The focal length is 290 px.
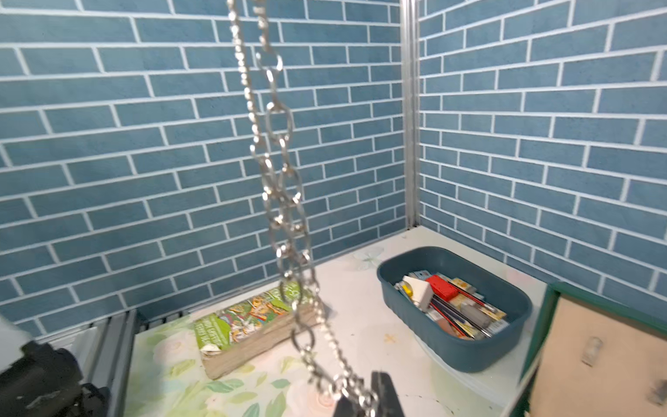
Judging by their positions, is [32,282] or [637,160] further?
[32,282]

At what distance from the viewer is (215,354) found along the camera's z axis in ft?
1.456

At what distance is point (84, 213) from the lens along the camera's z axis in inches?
22.59

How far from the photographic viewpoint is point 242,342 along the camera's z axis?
18.11 inches

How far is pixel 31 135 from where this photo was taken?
518 mm

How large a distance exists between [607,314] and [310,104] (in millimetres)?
630

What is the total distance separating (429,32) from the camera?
70.8cm

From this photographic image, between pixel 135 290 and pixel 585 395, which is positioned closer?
pixel 585 395

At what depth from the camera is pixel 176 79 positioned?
0.576 metres

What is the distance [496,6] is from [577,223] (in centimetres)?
40.8

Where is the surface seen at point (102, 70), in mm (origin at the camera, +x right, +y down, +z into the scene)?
(-379, -212, 531)

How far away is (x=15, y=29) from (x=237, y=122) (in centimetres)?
31.5

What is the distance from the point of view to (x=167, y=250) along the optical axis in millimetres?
644

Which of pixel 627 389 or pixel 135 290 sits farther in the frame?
pixel 135 290

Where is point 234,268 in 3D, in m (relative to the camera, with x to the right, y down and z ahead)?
(-0.230, 0.133, 0.714)

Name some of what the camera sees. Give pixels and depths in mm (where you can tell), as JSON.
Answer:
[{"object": "chain", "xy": [274, 126]}, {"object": "box", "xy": [544, 332], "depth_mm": 231}]

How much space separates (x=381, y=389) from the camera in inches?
3.17

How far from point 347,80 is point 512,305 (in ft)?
1.874
